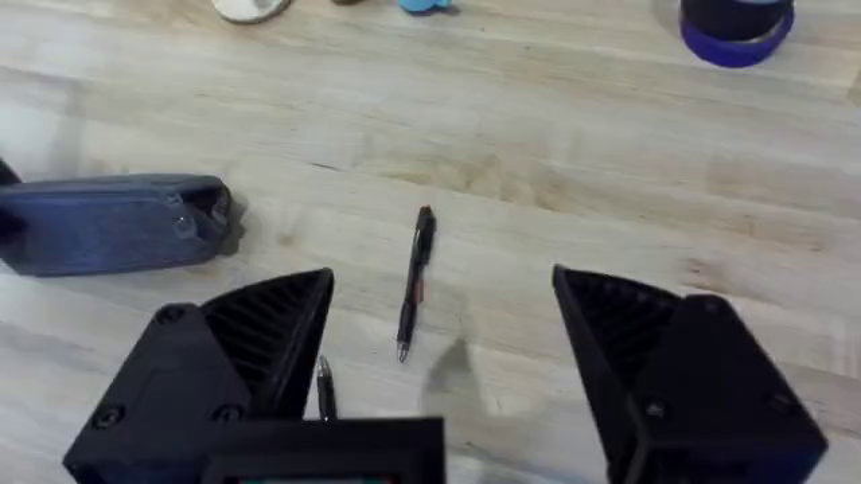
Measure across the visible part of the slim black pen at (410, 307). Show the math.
True size ≈ 14.4 cm
Edge pixels: (401, 362), (429, 207)
Size in the image = √((429 - 401)² + (362 - 207)²) = 158 px
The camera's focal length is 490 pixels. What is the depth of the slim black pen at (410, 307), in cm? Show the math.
Depth = focal length · true size / size in the image = 490 · 14.4 / 158 = 44.7 cm
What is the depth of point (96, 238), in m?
0.441
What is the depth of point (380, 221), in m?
0.475
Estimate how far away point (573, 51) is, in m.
0.514
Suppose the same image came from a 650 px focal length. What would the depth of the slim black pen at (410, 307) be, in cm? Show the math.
Depth = focal length · true size / size in the image = 650 · 14.4 / 158 = 59.2 cm
